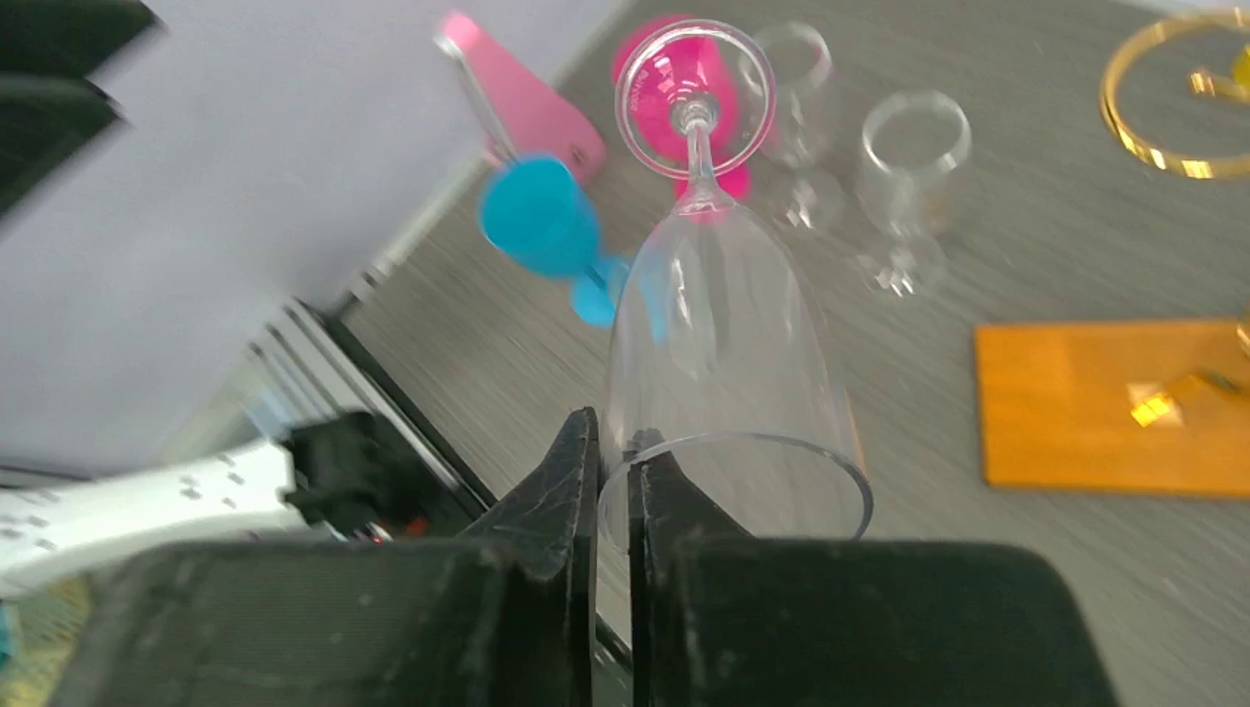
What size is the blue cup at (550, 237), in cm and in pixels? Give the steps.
Real size ~ 10.4 cm
Edges: (504, 168), (576, 276)
Size in the image = sqrt((576 - 504)**2 + (276 - 168)**2) = 130 px
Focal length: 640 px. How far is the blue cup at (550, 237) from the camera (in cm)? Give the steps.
Distance from the camera = focal length * real size / size in the image = 640 * 10.4 / 130 = 51.2 cm
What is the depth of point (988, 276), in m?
0.516
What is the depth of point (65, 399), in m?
0.638
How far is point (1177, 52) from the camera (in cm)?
52.6
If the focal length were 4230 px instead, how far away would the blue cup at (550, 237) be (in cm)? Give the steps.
Distance from the camera = focal length * real size / size in the image = 4230 * 10.4 / 130 = 338.4 cm
